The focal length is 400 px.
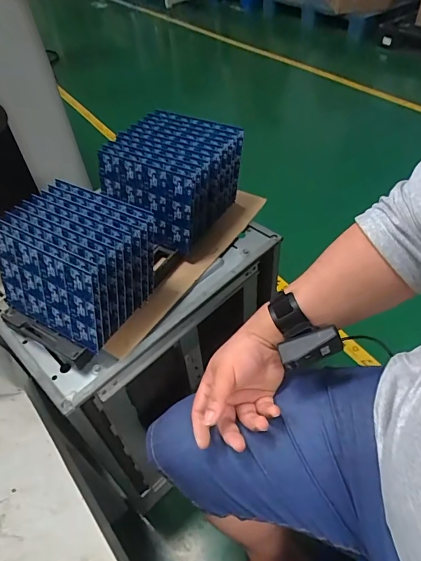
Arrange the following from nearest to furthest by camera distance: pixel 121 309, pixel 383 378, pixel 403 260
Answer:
1. pixel 403 260
2. pixel 383 378
3. pixel 121 309

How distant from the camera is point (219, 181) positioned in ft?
2.254

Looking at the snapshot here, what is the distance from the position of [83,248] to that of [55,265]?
0.136 feet

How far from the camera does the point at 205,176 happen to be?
64.4cm

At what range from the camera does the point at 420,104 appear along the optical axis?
2.250m

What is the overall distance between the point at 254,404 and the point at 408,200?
0.286 metres

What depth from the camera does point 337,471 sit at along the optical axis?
1.432 feet

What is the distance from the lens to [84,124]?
2.565m

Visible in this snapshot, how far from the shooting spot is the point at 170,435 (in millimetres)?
523

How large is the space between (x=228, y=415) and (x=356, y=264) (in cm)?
23.3

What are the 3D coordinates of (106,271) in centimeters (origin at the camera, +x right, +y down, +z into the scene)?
(-13.6, -1.1, 51.7)

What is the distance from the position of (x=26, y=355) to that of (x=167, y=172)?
1.152 ft

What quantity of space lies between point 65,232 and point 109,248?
0.255ft

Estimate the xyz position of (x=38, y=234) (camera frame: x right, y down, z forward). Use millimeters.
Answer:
(-236, -63, 545)

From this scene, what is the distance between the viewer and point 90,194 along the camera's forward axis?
1.947 ft

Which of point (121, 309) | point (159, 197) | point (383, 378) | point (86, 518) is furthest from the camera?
point (159, 197)

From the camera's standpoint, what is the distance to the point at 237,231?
74.1 cm

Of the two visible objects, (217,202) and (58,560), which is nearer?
(58,560)

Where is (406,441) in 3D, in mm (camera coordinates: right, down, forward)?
(162, 133, 327)

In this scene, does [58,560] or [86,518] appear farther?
[86,518]

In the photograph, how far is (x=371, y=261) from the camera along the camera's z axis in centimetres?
42.6

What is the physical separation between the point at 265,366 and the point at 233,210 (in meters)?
0.378

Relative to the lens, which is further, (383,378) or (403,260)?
(383,378)
